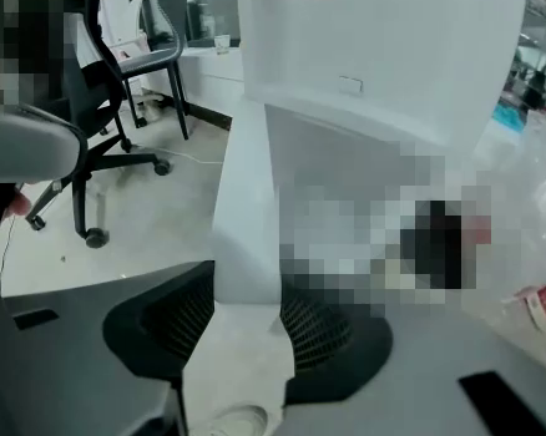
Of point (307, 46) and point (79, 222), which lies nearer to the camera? point (307, 46)
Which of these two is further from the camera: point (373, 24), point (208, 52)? point (208, 52)
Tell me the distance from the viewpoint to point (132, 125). 97.3 centimeters
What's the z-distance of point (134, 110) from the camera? 84.9 centimeters
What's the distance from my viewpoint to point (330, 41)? 15.1 centimeters
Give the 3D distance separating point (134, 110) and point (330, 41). 124.8 centimeters
